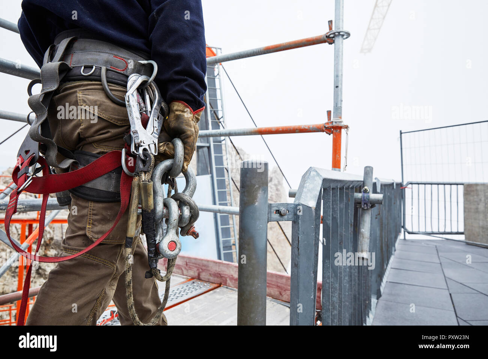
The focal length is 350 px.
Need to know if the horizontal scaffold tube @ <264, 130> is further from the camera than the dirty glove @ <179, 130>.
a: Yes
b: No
a

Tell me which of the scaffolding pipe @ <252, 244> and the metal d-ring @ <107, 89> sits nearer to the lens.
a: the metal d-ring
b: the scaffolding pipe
b

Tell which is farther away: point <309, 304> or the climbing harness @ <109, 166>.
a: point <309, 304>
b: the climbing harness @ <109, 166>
b

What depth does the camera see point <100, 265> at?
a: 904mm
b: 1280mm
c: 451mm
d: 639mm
a

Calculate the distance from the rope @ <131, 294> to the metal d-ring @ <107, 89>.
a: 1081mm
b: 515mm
b

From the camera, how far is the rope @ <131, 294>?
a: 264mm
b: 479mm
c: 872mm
c

